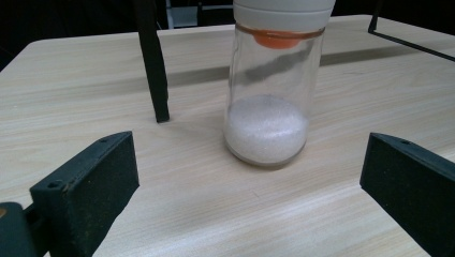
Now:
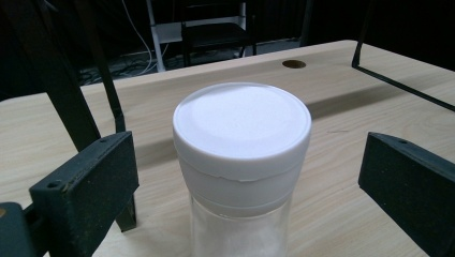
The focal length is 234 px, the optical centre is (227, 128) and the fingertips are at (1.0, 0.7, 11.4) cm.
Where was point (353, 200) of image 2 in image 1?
[366, 116]
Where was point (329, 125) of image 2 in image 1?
[346, 69]
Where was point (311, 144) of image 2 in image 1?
[327, 79]
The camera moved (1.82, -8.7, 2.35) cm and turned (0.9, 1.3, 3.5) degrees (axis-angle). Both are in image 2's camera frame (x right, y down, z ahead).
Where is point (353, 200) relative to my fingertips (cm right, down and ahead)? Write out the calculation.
In image 1: (366, 116)
Lens distortion: small
With the camera's turn undone = (366, 116) rotated by (-0.9, -1.3, -3.5) degrees = (358, 112)
Disparity in y = 112 - 200 = -88 px
Pixels from centre = 112 - 128 = -16 px
Depth = (focal length * move down - pixels from centre * move ahead) / disparity = (234 * (-8.7) - (-16) * 2.35) / (-88) = (-2035.8 - (-37.6)) / (-88) = -1998.2 / (-88) = 22.7 cm
Right of the camera: about 12.4 cm
Down from the camera: about 7.1 cm
Offset = (right, down, depth) - fingertips = (12.4, 7.1, 22.7) - (1.0, 0.7, 11.4) = (11.4, 6.4, 11.3) cm
If I closed now, would that point be between the fingertips? no
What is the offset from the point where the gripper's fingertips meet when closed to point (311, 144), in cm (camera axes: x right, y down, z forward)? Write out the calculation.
In image 1: (327, 79)
Lens distortion: small
With the camera's turn undone = (327, 79) rotated by (-0.9, -1.3, -3.5) degrees = (317, 77)
Disparity in y = 77 - 144 = -67 px
Pixels from centre = 77 - 128 = -51 px
Depth = (focal length * move down - pixels from centre * move ahead) / disparity = (234 * (-8.7) - (-51) * 2.35) / (-67) = (-2035.8 - (-119.85)) / (-67) = -1915.95 / (-67) = 28.6 cm
Right of the camera = (x - centre x) * depth / focal length = (311 - 227) * 28.6 / 234 = 10.3 cm
Down from the camera = (y - centre y) * depth / focal length = (144 - 128) * 28.6 / 234 = 2.0 cm
Offset = (right, down, depth) - fingertips = (10.3, 2.0, 28.6) - (1.0, 0.7, 11.4) = (9.3, 1.3, 17.2) cm
If I closed now, would that point be between the fingertips? no
